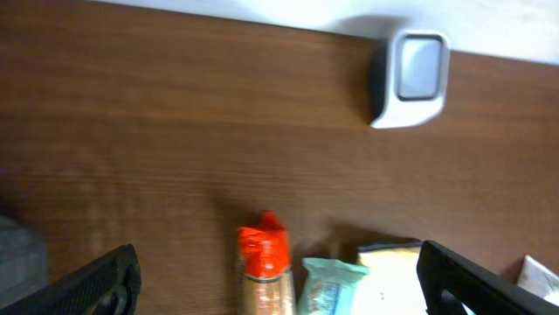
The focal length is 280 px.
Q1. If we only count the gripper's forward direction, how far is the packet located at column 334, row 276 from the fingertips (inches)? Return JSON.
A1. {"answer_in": 7.4}

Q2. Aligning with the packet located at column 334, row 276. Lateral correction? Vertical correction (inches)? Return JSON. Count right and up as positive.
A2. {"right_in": 2.7, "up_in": -8.8}

